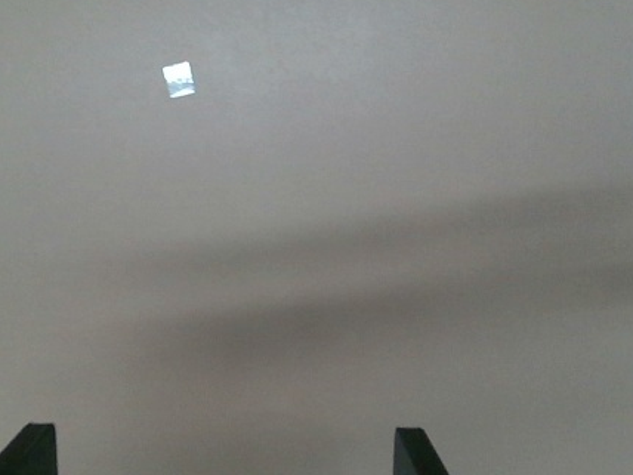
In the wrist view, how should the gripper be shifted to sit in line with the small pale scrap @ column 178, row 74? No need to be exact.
7 cm left, then 17 cm up

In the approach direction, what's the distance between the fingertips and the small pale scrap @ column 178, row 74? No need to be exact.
41 cm

